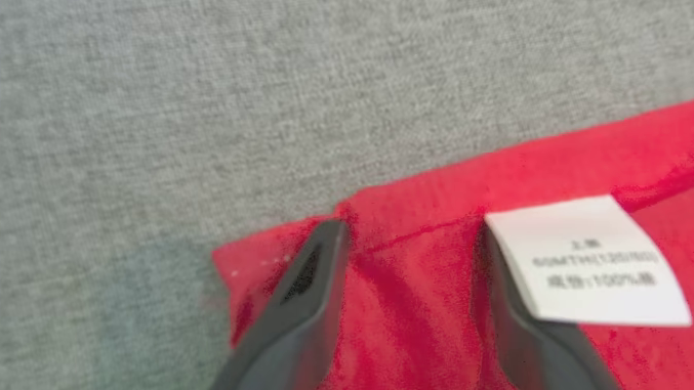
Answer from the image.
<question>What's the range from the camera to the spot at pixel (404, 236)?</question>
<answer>96 mm</answer>
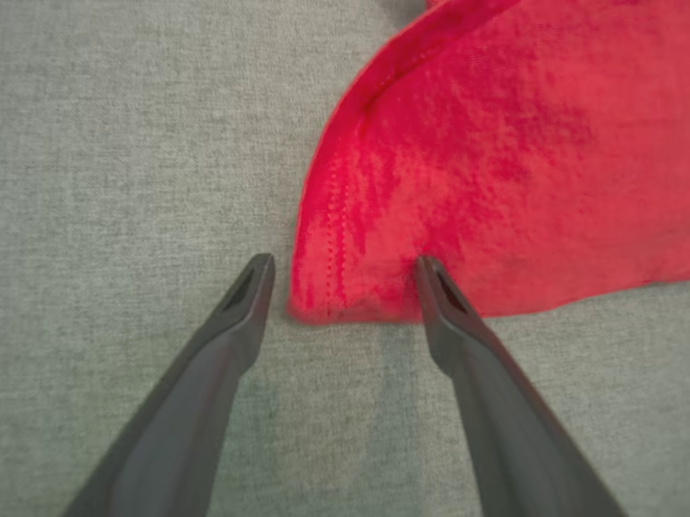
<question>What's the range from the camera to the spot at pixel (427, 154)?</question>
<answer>100 mm</answer>
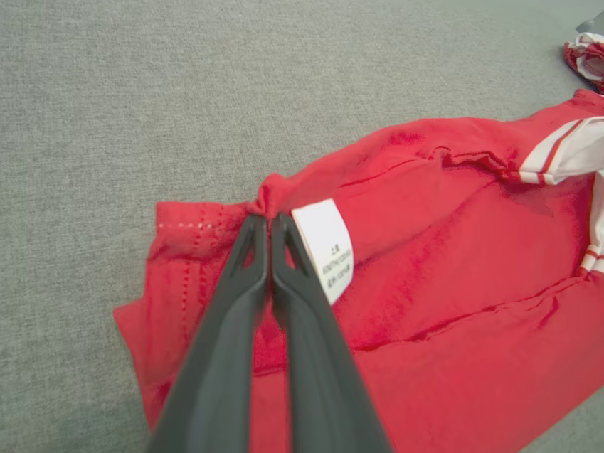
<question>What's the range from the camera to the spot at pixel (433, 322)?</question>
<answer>201 mm</answer>
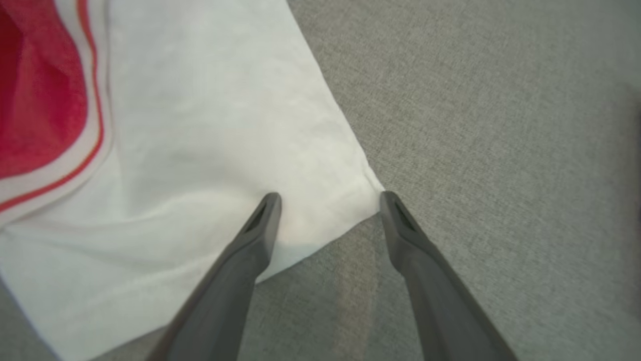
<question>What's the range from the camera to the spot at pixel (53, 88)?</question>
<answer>93 mm</answer>
